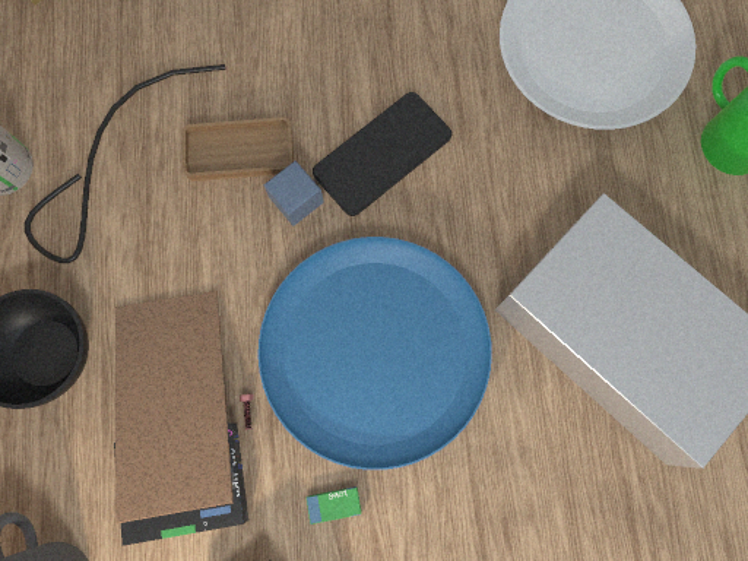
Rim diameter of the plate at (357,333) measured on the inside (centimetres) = 23.0
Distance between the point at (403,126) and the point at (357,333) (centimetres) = 23.6
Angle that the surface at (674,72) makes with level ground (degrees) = 28
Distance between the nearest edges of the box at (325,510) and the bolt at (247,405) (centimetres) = 8.5
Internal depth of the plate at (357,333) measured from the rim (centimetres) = 1.9
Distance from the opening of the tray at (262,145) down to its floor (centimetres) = 1.2
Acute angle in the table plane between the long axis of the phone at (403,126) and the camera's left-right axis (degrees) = 40
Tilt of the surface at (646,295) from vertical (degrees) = 90
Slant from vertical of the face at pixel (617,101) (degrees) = 89
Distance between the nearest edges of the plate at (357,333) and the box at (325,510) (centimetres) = 2.0
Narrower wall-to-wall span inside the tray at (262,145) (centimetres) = 5.4
